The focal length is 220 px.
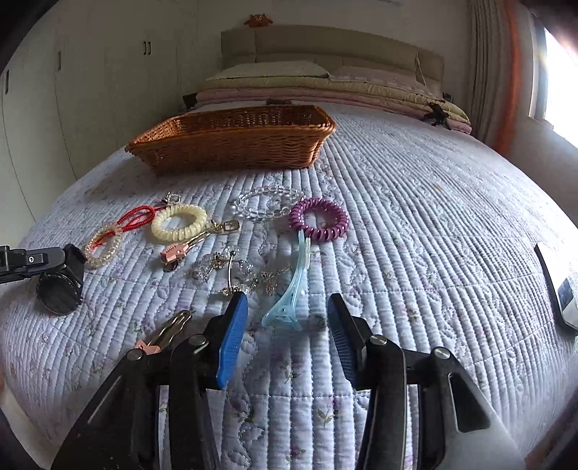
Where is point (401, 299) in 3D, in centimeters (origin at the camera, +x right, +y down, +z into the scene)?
(7.7, 4.0, 13.4)

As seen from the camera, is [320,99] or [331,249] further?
[320,99]

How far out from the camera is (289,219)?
187mm

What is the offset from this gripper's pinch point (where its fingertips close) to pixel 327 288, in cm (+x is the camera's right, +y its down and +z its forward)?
(2.4, -0.5, 1.4)

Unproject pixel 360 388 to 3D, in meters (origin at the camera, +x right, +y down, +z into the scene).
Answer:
(0.025, 0.051, 0.062)

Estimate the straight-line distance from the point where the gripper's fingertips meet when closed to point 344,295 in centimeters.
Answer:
3.6

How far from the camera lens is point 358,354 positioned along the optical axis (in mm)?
71

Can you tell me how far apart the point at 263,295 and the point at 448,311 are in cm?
13.4

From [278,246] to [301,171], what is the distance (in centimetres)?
14.4

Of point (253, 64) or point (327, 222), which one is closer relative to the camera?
point (327, 222)

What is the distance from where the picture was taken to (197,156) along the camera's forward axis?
253 mm

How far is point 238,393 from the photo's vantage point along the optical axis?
0.303ft

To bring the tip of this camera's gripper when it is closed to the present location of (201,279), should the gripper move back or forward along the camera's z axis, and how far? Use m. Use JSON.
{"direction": "forward", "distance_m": 0.020}

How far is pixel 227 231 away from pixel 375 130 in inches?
20.44

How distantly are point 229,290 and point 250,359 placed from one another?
0.050 metres

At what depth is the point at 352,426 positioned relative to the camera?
0.079 meters

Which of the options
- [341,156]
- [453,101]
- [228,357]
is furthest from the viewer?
[453,101]

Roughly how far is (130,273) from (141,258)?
1.8cm

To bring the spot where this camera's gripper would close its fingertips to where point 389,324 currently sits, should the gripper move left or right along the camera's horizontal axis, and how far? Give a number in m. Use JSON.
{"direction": "right", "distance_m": 0.062}

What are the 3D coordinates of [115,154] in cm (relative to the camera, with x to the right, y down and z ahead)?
(-46.7, -23.2, 42.8)

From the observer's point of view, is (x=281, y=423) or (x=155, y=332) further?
(x=155, y=332)

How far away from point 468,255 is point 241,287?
0.210 metres

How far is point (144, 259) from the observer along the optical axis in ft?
0.525

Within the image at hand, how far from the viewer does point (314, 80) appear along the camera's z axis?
96.7cm

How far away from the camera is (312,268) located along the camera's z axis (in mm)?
156

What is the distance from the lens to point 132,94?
3.327 feet

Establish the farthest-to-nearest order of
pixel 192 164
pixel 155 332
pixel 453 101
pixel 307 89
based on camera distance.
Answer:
pixel 453 101
pixel 307 89
pixel 192 164
pixel 155 332
